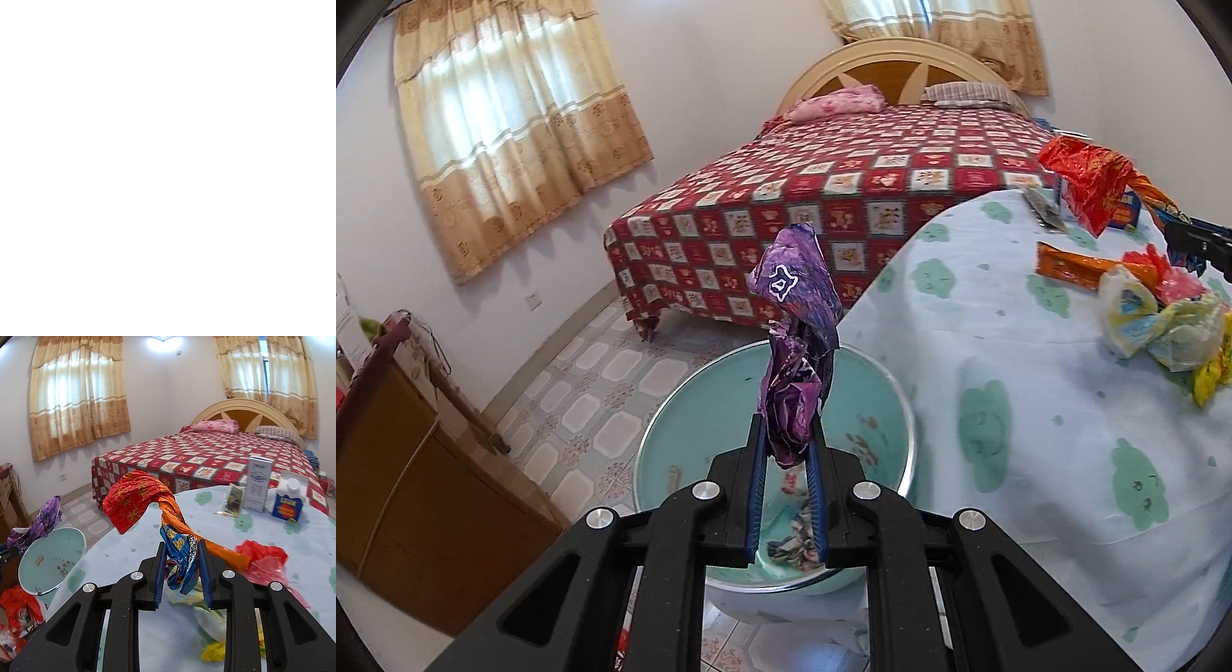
Which is nearer to us in this shot, the pink pillow @ (215, 426) or the big bed @ (208, 457)?
The big bed
What's the distance to the red-orange wrapper @ (135, 499) from the camera position?
6.0 inches
Would the spot at (196, 418) be farther from the viewpoint than the striped pillow @ (276, 433)? (yes/no)
Yes
So how far away from us is the spot at (125, 590) in this picture?
2.6 inches
In terms of distance to the camera, which is greater: the spot at (133, 608) or the table @ (311, 555)?
The table @ (311, 555)
